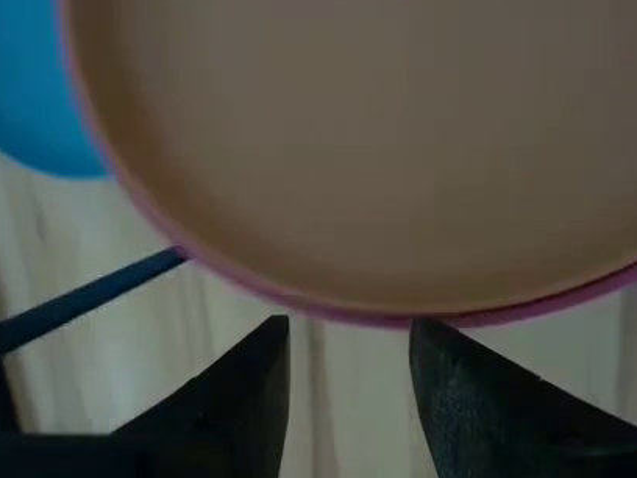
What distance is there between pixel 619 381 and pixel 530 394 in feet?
0.621

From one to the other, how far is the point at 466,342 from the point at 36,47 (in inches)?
10.87

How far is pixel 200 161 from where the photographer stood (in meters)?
0.170

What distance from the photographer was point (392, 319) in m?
0.143

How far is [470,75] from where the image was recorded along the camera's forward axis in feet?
0.486

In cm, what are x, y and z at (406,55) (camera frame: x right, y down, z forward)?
(2.6, -5.5, 15.3)

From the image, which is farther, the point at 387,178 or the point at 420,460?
the point at 420,460

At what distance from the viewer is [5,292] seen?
0.325m

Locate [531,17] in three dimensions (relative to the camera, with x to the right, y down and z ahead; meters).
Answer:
(0.059, -0.061, 0.142)

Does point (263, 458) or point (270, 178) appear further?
point (270, 178)

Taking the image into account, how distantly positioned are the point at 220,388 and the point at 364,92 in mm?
113

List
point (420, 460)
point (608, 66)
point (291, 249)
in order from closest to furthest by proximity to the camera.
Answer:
1. point (608, 66)
2. point (291, 249)
3. point (420, 460)

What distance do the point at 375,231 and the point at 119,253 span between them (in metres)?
0.186

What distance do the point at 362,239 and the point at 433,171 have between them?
3.0 centimetres

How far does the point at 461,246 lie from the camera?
0.491 feet

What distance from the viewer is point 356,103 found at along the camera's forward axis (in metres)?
0.158

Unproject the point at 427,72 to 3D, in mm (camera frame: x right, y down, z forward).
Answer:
(32, -49, 152)

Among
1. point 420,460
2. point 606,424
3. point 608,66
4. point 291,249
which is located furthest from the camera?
point 420,460

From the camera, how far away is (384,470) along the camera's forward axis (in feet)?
0.882

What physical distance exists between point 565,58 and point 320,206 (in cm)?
8.1

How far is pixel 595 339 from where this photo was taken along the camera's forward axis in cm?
22.0

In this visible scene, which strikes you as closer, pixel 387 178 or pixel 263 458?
pixel 263 458

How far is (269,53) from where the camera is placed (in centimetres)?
16.3
